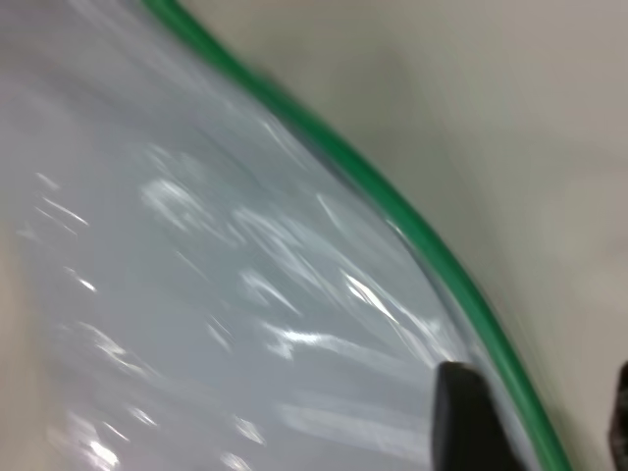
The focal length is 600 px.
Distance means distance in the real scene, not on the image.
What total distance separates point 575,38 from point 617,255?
9.3 centimetres

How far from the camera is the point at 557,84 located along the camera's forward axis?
24.9 cm

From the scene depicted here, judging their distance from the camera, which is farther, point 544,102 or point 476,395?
point 544,102

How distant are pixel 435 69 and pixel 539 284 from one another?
0.107 meters

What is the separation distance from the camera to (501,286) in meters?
0.239

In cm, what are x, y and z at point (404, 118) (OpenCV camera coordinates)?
(4.4, -5.6, 27.3)

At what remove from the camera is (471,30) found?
0.883 ft

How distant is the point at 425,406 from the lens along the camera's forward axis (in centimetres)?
23.6

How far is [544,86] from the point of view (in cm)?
25.1

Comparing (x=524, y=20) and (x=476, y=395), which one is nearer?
(x=476, y=395)

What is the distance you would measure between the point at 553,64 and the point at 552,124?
0.087 ft

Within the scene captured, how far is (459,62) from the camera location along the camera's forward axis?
268mm

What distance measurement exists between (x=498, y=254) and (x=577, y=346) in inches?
1.77

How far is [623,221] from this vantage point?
0.227m

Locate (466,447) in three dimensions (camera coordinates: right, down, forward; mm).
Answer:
(23, 31, 89)

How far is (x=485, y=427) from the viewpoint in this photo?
0.312 feet

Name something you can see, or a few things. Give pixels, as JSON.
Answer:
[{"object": "green zipper", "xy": [432, 245]}]
